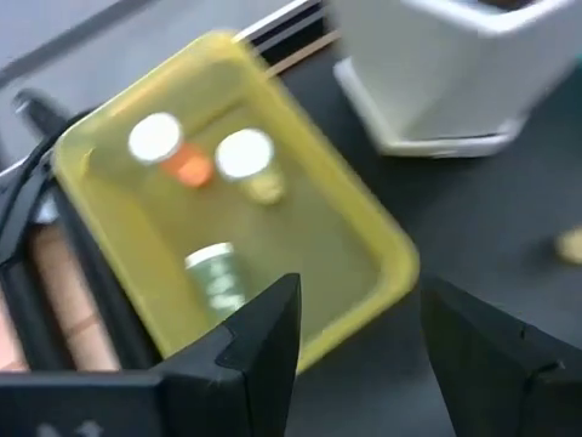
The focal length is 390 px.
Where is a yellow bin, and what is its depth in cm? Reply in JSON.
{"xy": [326, 236], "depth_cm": 28.5}
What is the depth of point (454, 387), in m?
0.082
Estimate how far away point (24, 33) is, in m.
1.441
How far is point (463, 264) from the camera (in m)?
0.273
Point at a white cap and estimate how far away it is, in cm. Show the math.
Pixel: (157, 132)
Endpoints: (136, 158), (175, 118)
Size in pixels = √((175 − 136)² + (158 − 118)²) = 56 px
Real size ≈ 3.4 cm
Depth = focal length × real size / size in pixels = 390 × 3.4 / 56 = 23.7 cm
